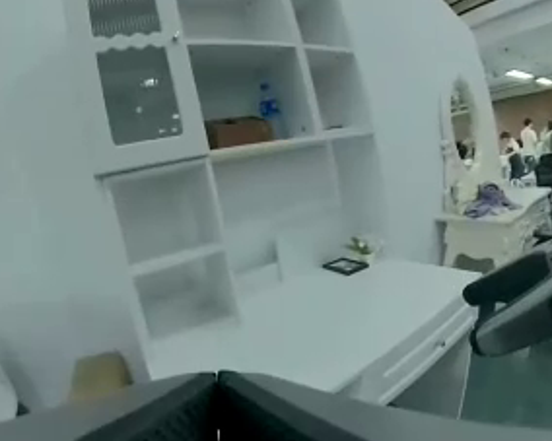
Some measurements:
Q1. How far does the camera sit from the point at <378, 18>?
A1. 1550 mm

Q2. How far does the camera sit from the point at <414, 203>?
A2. 1721 mm

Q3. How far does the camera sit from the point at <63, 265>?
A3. 903 mm

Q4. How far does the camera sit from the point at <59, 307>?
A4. 896 mm

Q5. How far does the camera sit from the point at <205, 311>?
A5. 992 mm

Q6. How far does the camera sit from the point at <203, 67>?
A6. 954 mm

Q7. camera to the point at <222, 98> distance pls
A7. 1087 mm

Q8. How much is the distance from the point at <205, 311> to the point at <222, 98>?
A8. 815 mm

